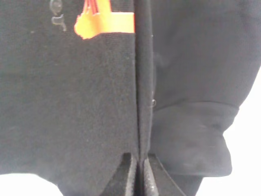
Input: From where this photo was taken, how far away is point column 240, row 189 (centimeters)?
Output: 33.7 cm
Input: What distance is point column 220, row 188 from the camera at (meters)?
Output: 0.325 m
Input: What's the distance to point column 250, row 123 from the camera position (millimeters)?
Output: 316 mm
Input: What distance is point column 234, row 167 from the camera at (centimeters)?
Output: 32.4 cm
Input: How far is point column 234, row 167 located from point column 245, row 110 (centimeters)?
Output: 7.8 cm
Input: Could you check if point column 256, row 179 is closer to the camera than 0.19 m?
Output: no
